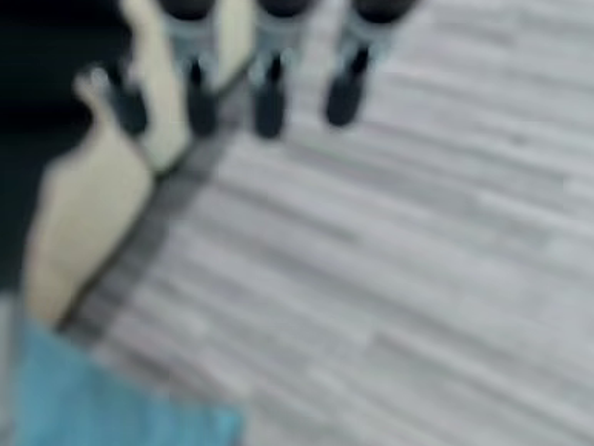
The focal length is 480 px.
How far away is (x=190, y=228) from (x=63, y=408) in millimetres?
358

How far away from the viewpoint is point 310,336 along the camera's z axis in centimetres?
63.1

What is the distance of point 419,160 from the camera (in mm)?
739

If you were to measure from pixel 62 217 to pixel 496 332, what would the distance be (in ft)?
1.822

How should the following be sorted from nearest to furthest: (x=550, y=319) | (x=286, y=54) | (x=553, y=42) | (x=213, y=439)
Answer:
(x=286, y=54) < (x=213, y=439) < (x=550, y=319) < (x=553, y=42)

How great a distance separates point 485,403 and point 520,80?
1.585 feet

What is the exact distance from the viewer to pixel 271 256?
69.5 cm

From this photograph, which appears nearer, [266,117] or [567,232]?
[266,117]

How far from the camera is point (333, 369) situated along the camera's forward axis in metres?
0.607

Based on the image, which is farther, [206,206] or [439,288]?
[206,206]

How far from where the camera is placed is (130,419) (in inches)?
18.12

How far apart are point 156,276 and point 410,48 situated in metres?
0.564

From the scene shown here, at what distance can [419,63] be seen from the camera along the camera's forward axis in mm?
826

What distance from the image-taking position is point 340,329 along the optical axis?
2.070ft

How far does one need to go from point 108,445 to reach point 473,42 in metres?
0.784

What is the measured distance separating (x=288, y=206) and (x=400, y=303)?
0.703 ft

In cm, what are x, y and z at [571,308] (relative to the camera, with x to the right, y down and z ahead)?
(31.8, 10.0, 61.0)

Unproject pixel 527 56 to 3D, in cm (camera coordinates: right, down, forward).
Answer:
(35.4, -26.0, 79.9)

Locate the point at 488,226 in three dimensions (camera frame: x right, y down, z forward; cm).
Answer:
(25.0, 0.5, 67.3)

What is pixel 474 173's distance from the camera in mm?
715

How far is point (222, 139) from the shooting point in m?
0.813

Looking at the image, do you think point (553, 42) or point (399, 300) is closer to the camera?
point (399, 300)

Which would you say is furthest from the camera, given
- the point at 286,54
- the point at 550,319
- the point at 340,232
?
the point at 340,232
